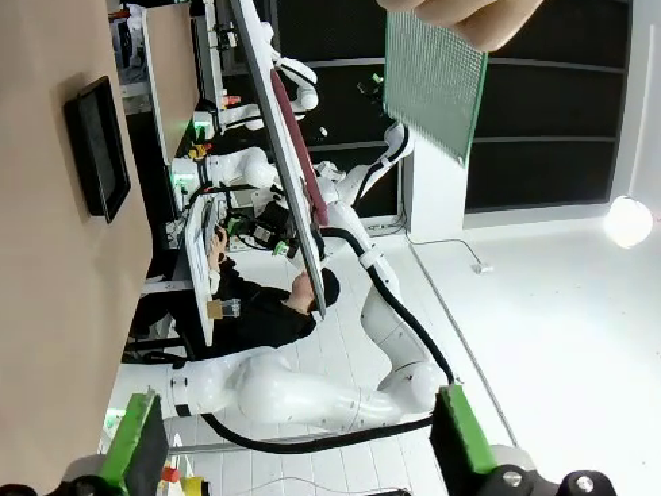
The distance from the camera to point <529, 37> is 4.4 meters.
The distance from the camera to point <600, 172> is 5.4 meters.
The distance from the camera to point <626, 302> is 4.1 meters.
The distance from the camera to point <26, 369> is 0.4 meters.
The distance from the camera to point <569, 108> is 4.9 meters.
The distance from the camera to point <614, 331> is 3.8 meters.
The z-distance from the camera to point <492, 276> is 4.7 meters.
